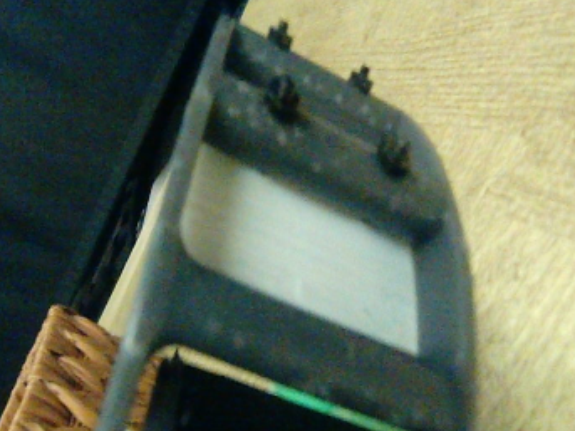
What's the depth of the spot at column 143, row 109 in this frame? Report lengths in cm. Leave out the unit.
66.6

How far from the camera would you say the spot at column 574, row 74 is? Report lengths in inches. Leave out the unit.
5.5

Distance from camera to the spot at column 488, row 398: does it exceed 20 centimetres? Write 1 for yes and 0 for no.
0

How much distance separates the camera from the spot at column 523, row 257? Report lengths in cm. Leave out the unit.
12.4

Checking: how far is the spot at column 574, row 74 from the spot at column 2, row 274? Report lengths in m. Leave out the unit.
0.660

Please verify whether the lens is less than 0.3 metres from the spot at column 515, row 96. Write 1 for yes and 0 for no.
1

